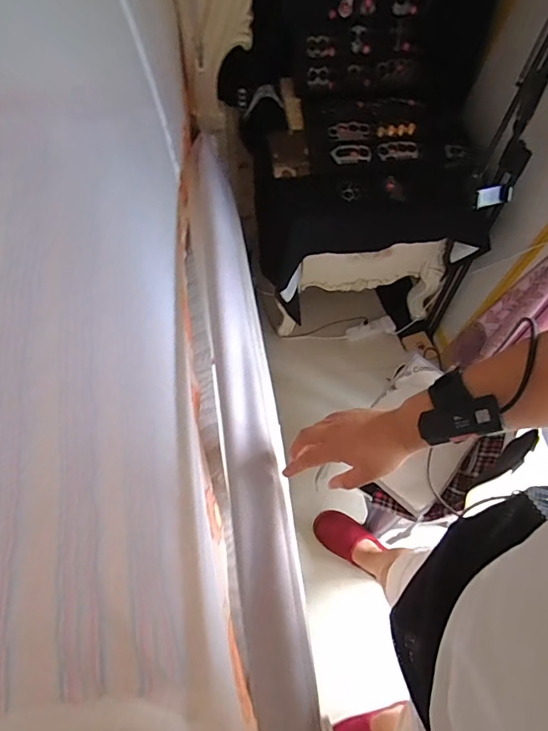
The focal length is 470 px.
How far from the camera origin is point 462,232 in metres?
1.286

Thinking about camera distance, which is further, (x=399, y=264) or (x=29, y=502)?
(x=399, y=264)

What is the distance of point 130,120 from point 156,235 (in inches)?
18.59

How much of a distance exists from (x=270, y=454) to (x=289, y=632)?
0.200 metres

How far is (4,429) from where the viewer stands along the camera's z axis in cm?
101.6

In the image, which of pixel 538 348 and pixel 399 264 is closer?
pixel 538 348

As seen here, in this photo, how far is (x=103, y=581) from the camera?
2.705 ft

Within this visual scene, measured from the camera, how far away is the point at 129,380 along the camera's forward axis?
1047 millimetres

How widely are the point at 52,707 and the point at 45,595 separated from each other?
0.588 feet

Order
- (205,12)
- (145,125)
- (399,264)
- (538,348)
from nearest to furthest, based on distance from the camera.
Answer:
(538,348) < (205,12) < (145,125) < (399,264)

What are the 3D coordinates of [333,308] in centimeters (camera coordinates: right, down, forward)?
(23.1, -21.7, 180.6)

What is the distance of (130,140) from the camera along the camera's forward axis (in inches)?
54.25

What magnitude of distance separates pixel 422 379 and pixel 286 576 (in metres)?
0.925

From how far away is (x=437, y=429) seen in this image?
0.425 meters

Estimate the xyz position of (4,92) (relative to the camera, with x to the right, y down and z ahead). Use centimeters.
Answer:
(-77.8, -78.7, 140.2)

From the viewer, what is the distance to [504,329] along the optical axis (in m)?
1.285

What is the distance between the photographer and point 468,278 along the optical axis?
59.87 inches

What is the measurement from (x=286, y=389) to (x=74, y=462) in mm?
917

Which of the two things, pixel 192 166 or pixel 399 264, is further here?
pixel 399 264

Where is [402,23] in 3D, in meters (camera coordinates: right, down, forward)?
(0.371, -0.983, 1.398)

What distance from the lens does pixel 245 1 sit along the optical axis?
4.093ft

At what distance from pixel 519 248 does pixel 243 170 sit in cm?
98.3

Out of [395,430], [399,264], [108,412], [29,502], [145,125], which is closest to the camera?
[395,430]
